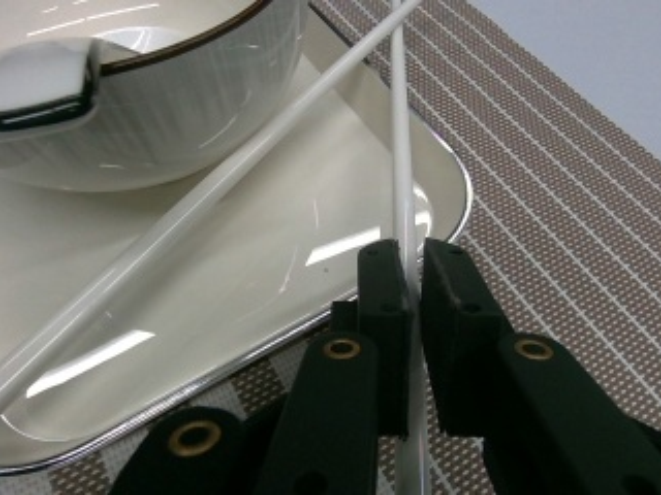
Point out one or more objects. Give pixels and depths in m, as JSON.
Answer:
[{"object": "white bowl", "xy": [160, 124], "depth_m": 0.102}, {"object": "cream plate", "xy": [242, 300], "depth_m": 0.134}, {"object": "thin white chopstick", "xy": [399, 145], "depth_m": 0.142}, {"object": "white spoon", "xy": [25, 87], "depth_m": 0.063}]

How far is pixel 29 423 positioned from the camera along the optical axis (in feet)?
0.384

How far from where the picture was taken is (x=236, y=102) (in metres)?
0.110

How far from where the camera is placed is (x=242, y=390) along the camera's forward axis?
12.2 centimetres

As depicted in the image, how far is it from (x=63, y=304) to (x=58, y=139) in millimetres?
56

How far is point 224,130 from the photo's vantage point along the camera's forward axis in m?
0.116

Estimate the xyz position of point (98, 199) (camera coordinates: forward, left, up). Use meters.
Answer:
(0.153, 0.076, 0.016)

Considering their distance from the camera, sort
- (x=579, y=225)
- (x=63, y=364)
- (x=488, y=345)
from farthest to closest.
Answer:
1. (x=579, y=225)
2. (x=63, y=364)
3. (x=488, y=345)

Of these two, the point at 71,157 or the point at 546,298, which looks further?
the point at 546,298

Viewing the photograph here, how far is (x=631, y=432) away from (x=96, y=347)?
0.126 metres

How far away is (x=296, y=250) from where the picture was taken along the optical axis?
142mm

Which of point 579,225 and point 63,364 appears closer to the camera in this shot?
point 63,364

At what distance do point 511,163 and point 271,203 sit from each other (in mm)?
89

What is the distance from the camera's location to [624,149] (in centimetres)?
16.7

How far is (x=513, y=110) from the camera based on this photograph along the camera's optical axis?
0.178 metres

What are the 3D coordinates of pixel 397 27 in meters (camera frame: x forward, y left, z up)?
(0.181, -0.028, 0.090)

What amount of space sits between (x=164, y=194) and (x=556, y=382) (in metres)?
0.132

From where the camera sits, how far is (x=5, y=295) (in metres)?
0.136
